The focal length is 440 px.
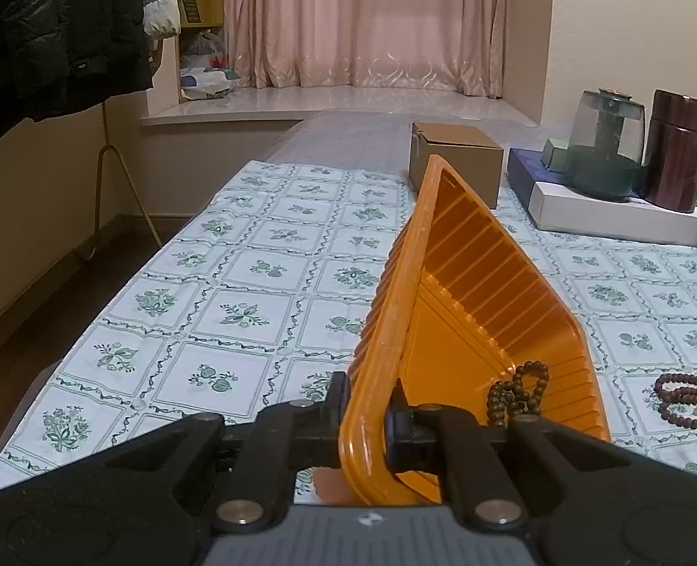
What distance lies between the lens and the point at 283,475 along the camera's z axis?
71 mm

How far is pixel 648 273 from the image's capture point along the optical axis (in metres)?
0.50

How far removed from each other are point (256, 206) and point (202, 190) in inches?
43.78

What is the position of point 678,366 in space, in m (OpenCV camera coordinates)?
(0.329, 0.086, 0.344)

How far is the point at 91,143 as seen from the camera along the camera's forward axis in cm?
132.7

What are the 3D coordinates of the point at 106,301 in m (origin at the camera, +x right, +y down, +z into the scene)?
(-0.810, 0.064, 1.311)

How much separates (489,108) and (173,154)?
124.9cm

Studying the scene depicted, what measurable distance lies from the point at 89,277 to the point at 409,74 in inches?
67.16

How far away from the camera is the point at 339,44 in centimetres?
192.5

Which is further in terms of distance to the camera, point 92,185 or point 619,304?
point 92,185

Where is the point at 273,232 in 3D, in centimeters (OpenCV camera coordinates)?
(-9.7, -6.5, 56.0)

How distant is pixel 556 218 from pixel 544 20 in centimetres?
108.0

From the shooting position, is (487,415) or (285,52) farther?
(285,52)

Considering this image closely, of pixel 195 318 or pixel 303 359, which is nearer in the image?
pixel 303 359

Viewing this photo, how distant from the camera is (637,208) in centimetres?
56.5

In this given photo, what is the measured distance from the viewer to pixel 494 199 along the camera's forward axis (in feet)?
2.16

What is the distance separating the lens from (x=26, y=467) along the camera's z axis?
0.24 m

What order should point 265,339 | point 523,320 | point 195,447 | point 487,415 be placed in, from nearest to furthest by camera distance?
point 195,447 → point 487,415 → point 523,320 → point 265,339

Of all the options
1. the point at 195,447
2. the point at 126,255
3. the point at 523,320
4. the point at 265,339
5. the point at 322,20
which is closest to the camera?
the point at 195,447

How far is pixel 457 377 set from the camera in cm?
28.2

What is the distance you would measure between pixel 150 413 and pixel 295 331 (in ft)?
0.50

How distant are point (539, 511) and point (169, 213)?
5.982 feet

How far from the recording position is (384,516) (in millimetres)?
60
